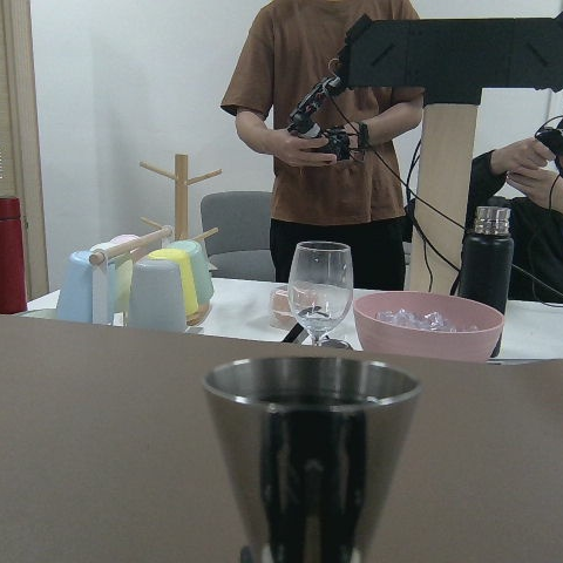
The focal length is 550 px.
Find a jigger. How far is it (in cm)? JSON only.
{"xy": [311, 428], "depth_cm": 14.0}
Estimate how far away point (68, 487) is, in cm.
32.5
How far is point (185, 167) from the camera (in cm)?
103.9
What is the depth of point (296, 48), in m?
1.398
